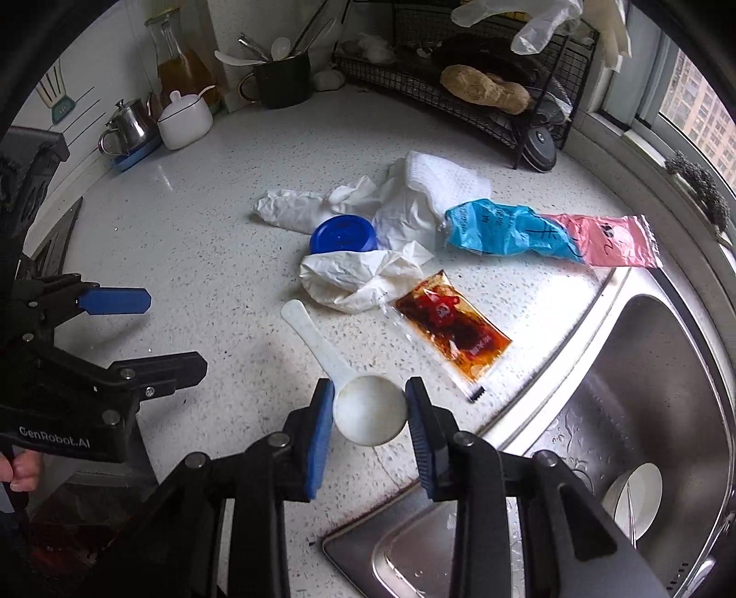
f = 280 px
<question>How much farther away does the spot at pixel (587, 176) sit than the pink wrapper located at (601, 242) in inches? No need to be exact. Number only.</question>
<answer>3</answer>
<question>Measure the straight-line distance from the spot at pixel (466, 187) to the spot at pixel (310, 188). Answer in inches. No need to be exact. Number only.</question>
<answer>5</answer>
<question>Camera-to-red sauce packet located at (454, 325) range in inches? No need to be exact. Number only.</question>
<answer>6</answer>
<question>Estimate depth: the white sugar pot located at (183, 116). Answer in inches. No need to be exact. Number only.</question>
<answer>10</answer>
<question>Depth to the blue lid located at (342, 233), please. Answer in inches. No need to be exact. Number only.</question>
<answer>6</answer>
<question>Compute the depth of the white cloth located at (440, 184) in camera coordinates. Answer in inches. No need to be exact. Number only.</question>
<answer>7</answer>
